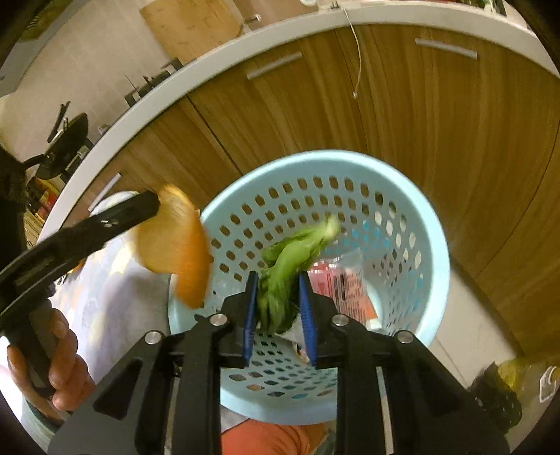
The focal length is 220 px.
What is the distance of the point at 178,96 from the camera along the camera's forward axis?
34.2 centimetres

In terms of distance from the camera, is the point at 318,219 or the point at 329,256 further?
the point at 329,256

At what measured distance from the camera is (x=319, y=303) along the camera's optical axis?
9.1 cm

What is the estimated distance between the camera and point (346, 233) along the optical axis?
0.310 m

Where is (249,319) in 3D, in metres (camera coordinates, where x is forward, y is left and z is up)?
(0.081, 0.012, -0.036)

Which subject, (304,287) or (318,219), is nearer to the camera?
(304,287)

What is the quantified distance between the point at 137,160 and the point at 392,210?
1.638 feet

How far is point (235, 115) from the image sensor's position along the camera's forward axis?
17.12 inches

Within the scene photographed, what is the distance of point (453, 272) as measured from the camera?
1.988 ft

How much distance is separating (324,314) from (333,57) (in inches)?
22.60

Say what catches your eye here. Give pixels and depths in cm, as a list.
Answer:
- peel [178, 241]: 13.4 cm
- green vegetable scrap [291, 270]: 10.9 cm
- light blue perforated trash basket [413, 196]: 15.7 cm

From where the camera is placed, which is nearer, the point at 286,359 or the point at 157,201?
the point at 157,201

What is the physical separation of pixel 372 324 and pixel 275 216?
0.702ft

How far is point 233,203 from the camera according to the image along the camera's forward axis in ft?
0.889

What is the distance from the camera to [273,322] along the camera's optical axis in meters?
0.106

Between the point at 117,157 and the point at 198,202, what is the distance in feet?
0.822

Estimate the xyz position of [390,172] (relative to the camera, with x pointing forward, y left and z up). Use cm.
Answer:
(18.1, -10.5, 5.2)

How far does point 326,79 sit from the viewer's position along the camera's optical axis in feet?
1.459
